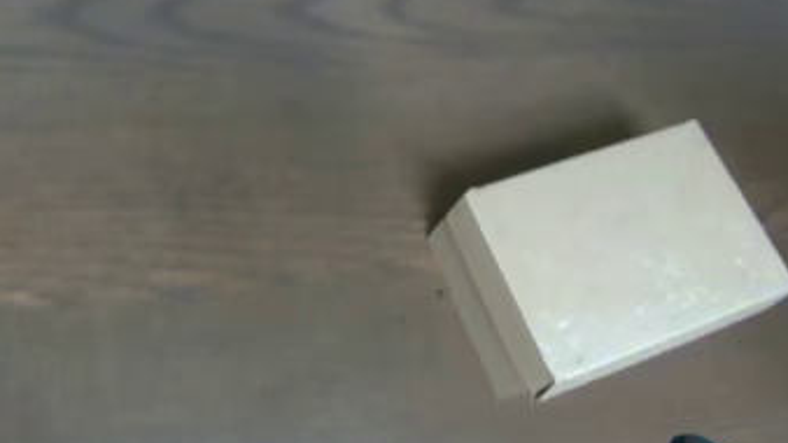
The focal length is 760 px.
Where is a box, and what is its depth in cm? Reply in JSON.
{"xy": [607, 257], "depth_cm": 50.9}
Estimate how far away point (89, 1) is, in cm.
66.3
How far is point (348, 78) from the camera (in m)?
0.66
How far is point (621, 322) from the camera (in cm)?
49.1
